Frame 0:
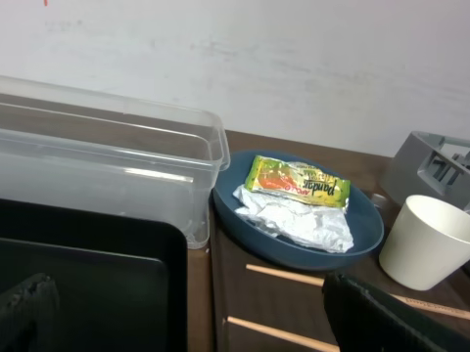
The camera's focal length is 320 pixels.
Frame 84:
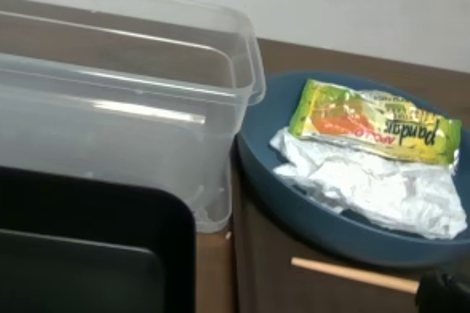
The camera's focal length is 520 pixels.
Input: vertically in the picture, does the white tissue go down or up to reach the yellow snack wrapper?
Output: up
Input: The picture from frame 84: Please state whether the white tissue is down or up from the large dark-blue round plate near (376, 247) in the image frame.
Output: up
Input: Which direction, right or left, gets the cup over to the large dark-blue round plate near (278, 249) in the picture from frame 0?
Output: left
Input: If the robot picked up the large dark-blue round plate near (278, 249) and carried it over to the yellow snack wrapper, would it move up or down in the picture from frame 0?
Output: up
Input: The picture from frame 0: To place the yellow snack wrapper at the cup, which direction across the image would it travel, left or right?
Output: right
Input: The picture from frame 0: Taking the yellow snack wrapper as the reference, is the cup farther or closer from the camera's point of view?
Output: closer
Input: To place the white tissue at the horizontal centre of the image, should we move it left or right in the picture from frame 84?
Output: left
